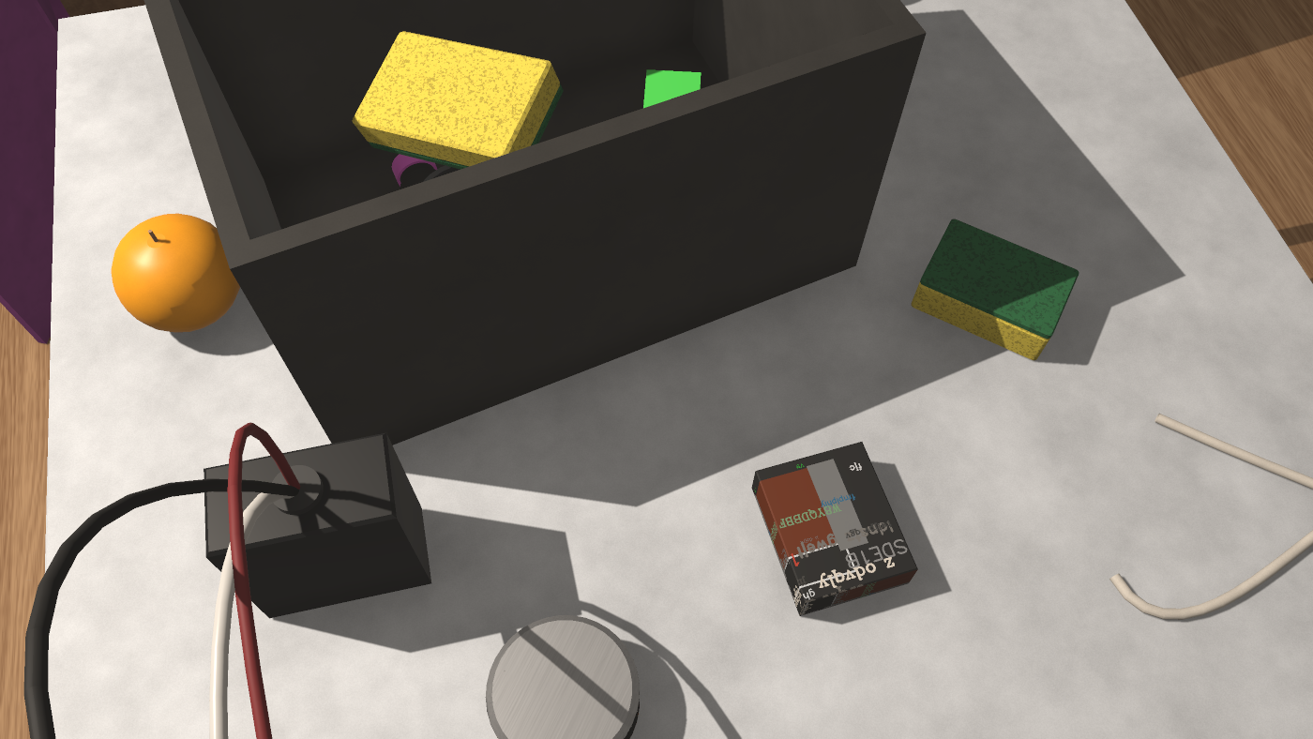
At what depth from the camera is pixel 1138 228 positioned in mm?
795

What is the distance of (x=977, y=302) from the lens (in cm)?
71.9

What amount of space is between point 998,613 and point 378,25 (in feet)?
1.827

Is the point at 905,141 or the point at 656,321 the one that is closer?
the point at 656,321

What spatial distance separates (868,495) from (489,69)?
35.4 centimetres

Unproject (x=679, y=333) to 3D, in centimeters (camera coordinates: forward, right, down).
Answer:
(74.4, 1.6, -2.5)

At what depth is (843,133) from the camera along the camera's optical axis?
24.78 inches

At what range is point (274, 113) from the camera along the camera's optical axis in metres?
0.758

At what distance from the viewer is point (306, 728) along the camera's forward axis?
61.4 cm

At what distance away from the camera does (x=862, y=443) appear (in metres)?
0.675

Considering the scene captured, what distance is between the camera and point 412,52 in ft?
2.273

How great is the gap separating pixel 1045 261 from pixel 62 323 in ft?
2.224

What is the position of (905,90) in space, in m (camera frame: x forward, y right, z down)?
(0.620, 0.144, -0.161)

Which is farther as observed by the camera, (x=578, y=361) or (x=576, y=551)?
(x=578, y=361)

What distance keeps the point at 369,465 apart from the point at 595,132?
0.212m

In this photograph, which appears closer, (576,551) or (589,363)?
(576,551)

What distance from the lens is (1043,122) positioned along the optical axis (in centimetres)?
84.5
